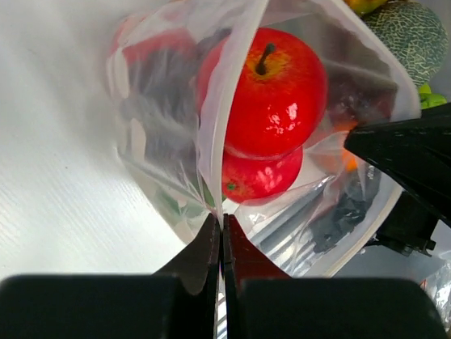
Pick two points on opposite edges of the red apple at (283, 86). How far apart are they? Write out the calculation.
Actual size ≈ 6.5 cm
Edges: (264, 157), (297, 38)
Size in pixels = √((297 - 264)² + (157 - 38)²) = 123 px
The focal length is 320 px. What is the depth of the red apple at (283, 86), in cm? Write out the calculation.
Distance = focal length · actual size / size in pixels = 320 · 6.5 / 123 = 16.9 cm
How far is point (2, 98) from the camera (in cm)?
27.5
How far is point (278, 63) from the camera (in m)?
0.160
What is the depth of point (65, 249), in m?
0.330
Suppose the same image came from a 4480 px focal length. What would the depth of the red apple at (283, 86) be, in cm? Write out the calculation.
Distance = focal length · actual size / size in pixels = 4480 · 6.5 / 123 = 236.7 cm
